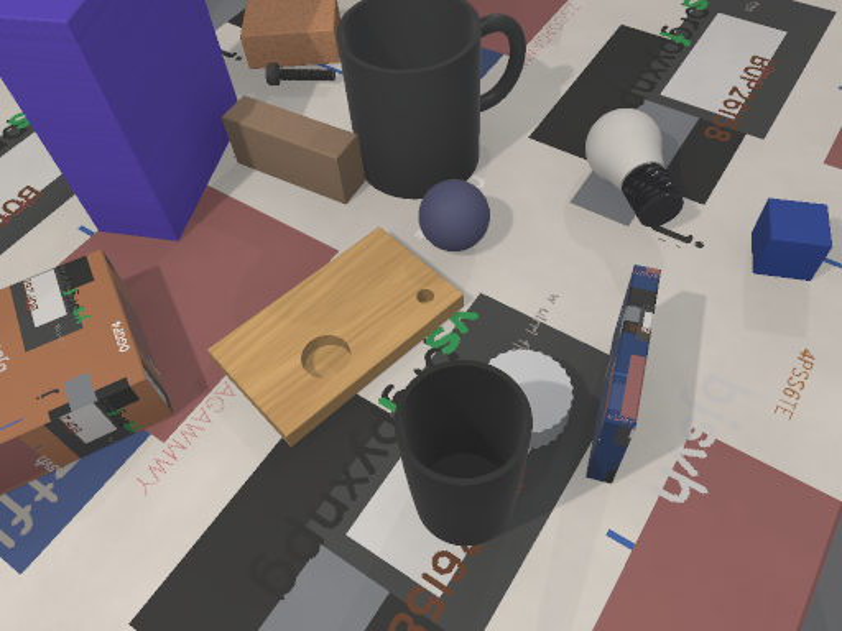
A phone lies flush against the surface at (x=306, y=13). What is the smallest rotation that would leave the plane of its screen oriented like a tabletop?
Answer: ~0 degrees
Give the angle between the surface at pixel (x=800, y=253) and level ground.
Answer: ~90 degrees
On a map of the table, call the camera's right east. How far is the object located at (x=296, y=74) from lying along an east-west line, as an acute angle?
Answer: ~6 degrees
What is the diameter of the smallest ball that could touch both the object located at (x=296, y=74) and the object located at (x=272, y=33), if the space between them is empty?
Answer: ~0.4 in
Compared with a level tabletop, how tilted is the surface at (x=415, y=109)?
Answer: ~90 degrees
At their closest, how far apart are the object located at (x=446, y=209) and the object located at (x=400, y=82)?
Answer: ~0.6 in
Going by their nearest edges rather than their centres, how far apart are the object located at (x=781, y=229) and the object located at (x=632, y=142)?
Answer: ~1.6 in
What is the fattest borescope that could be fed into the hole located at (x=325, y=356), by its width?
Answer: ~1.0 in
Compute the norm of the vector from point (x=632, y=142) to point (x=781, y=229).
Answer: ~3.6 in
